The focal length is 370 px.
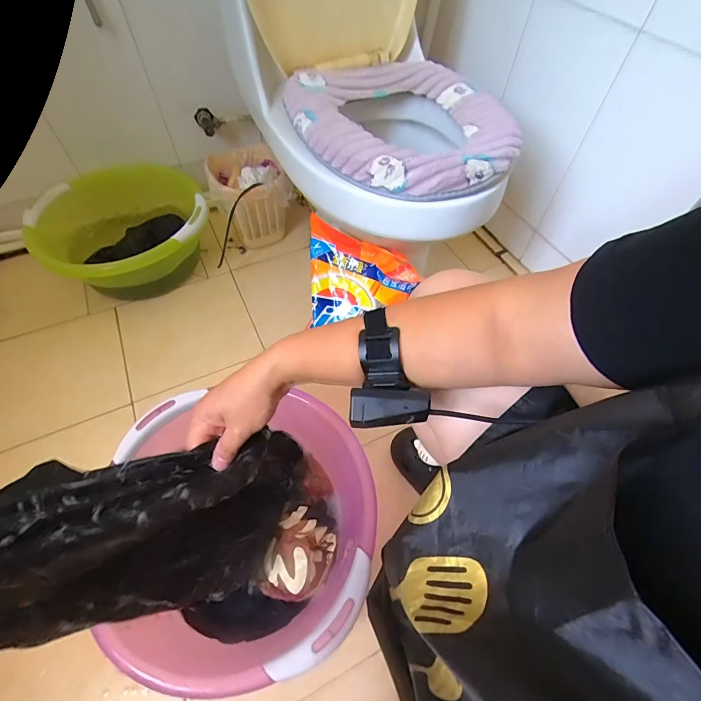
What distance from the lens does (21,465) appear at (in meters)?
0.71

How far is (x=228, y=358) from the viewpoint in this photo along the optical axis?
2.912 feet

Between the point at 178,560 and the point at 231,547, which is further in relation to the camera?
the point at 231,547

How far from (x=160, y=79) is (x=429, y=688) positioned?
1285mm

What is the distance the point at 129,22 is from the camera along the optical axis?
87.4 centimetres

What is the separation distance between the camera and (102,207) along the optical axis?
3.337ft

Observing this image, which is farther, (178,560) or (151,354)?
(151,354)

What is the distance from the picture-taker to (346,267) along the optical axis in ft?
2.56

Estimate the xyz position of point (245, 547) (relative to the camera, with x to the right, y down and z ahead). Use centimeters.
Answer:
(-14.1, 26.6, 50.7)

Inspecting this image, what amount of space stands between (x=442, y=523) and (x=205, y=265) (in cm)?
99.9

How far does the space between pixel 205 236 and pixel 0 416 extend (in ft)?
2.13

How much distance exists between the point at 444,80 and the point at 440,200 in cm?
40.0

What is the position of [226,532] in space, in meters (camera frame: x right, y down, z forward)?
(-0.165, 0.243, 0.501)

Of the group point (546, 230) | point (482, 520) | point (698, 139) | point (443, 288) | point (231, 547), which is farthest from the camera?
point (546, 230)

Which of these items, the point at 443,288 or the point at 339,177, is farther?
the point at 339,177

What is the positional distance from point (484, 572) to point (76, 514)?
0.29m

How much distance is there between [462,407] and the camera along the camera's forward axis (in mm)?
384

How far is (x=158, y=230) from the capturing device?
1049 millimetres

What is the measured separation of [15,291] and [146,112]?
59.6 centimetres

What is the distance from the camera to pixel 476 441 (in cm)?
37.8

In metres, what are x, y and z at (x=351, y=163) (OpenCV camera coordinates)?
(0.001, -0.288, 0.579)

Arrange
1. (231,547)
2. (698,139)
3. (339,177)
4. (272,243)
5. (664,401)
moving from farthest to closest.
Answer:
(272,243) → (698,139) → (339,177) → (231,547) → (664,401)

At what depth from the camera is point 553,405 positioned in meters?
0.35
